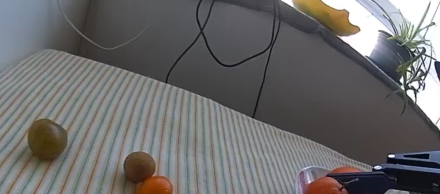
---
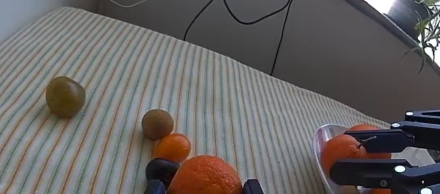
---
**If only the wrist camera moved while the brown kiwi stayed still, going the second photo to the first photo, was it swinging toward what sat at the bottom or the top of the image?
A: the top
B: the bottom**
A

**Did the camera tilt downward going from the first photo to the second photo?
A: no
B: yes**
B

